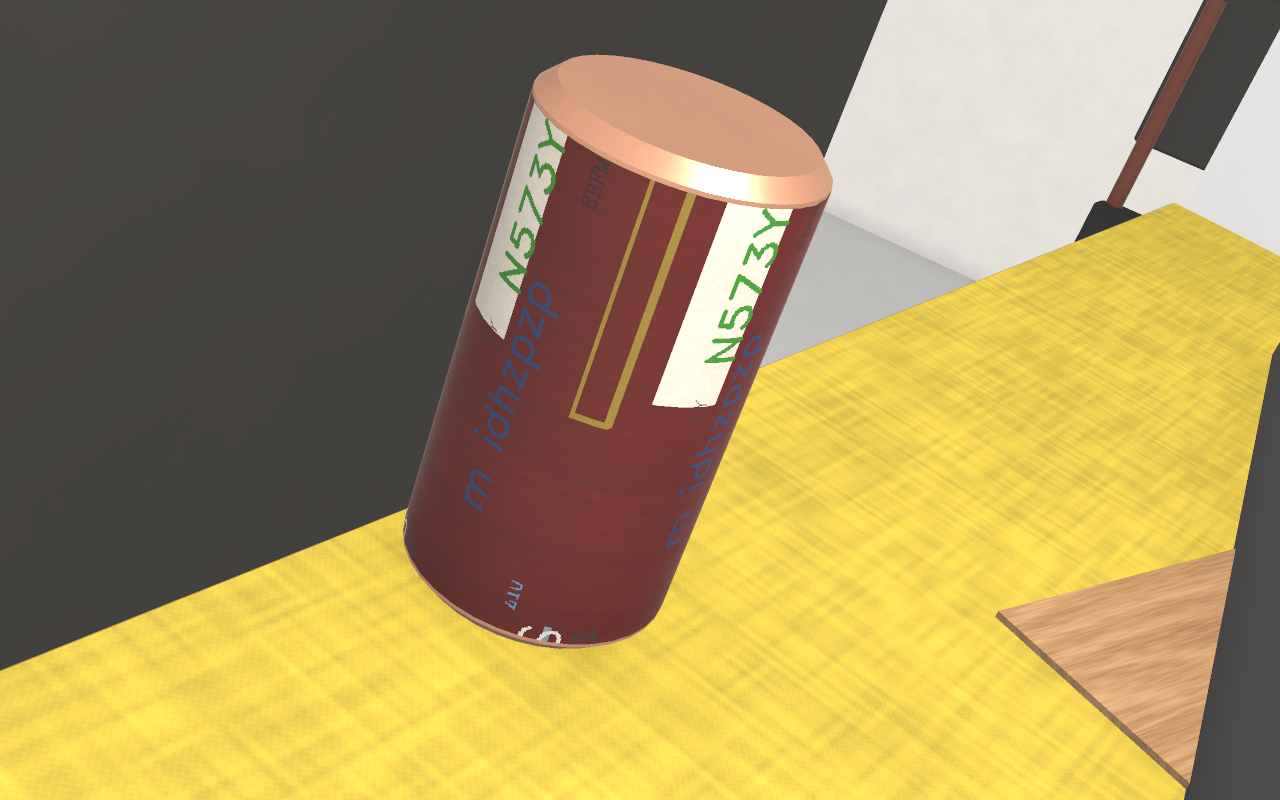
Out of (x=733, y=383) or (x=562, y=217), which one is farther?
(x=733, y=383)

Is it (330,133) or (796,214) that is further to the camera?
(330,133)

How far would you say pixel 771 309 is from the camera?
0.314m

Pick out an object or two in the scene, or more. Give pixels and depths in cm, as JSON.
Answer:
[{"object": "can", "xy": [608, 346], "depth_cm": 30.3}]

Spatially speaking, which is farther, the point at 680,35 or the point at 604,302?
the point at 680,35

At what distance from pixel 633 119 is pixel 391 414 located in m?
0.488

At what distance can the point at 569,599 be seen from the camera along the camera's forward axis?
33.4 centimetres

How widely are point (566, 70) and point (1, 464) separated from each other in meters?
0.359

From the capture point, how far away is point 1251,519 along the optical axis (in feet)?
1.638

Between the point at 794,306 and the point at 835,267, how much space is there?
0.290 metres

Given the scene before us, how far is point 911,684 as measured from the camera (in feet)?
1.242

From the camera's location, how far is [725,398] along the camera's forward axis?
0.320 metres

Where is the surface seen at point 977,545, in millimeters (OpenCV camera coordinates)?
(101, 44, 450)

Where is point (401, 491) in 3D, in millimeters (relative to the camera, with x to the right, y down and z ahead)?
(-129, 49, 812)

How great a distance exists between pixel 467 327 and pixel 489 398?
1.8 centimetres

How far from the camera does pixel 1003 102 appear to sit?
10.539 feet

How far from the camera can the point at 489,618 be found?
33.7cm

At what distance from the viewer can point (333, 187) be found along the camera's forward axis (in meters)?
0.637
